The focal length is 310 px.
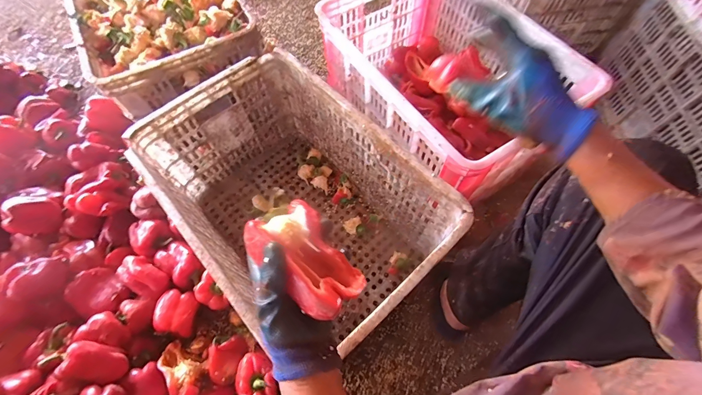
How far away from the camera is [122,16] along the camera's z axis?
2.219ft

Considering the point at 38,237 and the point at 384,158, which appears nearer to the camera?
the point at 384,158

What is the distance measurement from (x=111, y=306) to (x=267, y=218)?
52.3 centimetres

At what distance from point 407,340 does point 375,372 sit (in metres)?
0.09

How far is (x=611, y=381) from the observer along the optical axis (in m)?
0.24

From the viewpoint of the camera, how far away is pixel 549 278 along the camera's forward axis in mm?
392

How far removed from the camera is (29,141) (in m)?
0.78

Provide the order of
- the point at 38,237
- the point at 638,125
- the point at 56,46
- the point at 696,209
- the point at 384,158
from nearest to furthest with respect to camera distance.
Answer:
1. the point at 696,209
2. the point at 384,158
3. the point at 38,237
4. the point at 638,125
5. the point at 56,46

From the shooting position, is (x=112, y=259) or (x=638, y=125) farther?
(x=638, y=125)

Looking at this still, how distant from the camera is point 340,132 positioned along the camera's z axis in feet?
2.14

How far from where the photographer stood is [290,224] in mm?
335

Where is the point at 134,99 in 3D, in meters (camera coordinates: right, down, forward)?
(-0.453, -0.205, 0.656)

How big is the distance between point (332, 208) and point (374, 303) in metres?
0.24

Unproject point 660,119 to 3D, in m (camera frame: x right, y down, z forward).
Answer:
(0.724, -0.182, 0.733)

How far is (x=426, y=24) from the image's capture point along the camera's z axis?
89.5 centimetres

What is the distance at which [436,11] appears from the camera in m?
0.84

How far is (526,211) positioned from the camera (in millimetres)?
471

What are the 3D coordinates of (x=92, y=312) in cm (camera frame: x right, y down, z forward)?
(-50.4, 22.5, 61.3)

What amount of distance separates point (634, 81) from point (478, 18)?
445 millimetres

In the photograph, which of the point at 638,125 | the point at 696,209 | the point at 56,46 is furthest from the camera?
the point at 56,46

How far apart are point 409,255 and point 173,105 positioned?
1.866ft

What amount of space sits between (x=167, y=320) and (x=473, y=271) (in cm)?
59.2

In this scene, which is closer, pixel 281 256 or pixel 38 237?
pixel 281 256
